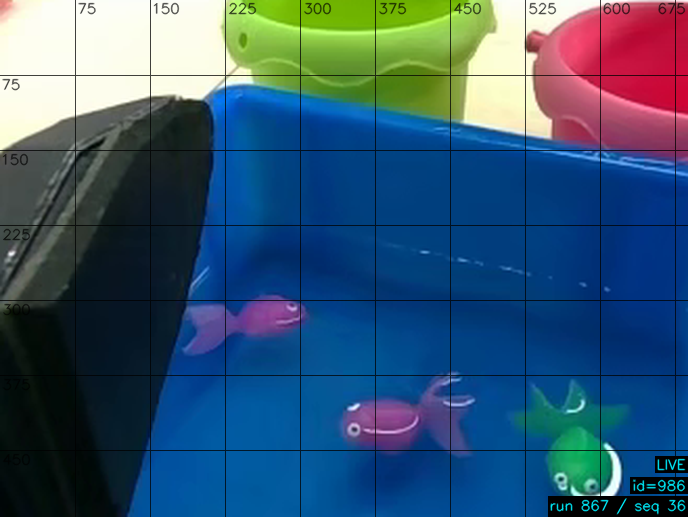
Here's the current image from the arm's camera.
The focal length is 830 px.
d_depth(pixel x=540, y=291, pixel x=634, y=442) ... 0.041 meters.
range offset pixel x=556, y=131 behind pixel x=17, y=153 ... 0.209 meters.
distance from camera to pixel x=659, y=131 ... 0.249 meters.
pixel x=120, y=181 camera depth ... 0.070 meters.
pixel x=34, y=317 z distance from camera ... 0.061 meters.
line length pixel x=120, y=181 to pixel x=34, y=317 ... 0.014 meters.
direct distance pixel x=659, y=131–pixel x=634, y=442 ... 0.096 meters.
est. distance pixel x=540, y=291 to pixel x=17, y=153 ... 0.228 meters.
